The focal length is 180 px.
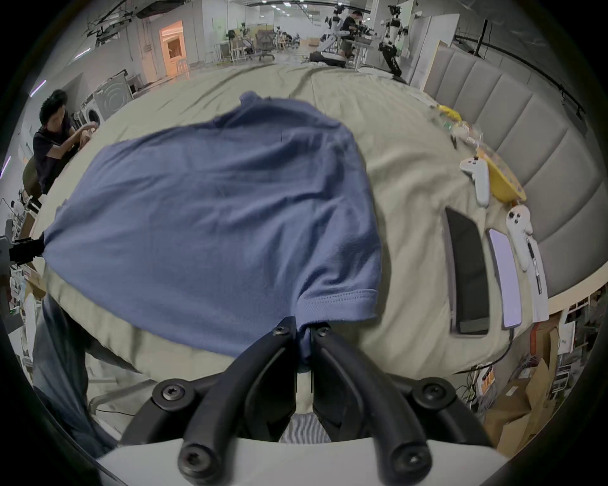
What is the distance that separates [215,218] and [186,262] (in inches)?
2.00

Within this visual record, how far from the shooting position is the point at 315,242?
15.0 cm

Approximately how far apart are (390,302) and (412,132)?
0.369m

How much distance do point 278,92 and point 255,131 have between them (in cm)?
23.2

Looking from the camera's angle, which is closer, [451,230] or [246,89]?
[451,230]

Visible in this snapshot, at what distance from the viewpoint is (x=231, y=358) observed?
0.377ft

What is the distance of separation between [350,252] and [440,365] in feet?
0.475

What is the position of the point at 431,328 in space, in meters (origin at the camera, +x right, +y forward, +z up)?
(0.117, 0.127, -0.079)

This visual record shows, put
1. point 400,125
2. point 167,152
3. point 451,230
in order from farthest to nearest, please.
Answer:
point 400,125 > point 167,152 > point 451,230

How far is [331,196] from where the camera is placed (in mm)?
180

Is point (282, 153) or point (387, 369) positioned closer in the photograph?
point (387, 369)

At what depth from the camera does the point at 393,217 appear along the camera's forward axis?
0.181 metres

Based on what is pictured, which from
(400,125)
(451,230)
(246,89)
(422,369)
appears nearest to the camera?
(422,369)

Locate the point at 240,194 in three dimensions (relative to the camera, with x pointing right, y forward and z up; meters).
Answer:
(-0.066, 0.176, 0.051)

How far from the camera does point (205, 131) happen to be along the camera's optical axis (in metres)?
0.225

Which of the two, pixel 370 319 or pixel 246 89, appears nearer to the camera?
pixel 370 319

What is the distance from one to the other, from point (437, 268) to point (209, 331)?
224mm

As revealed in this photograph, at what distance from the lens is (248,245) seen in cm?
15.2

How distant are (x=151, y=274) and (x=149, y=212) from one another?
0.080 m

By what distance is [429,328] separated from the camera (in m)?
0.127

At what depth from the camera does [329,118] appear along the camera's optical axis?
0.246 meters

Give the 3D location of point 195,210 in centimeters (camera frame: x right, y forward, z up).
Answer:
(-11.2, 16.3, 3.4)

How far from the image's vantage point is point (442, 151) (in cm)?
28.1
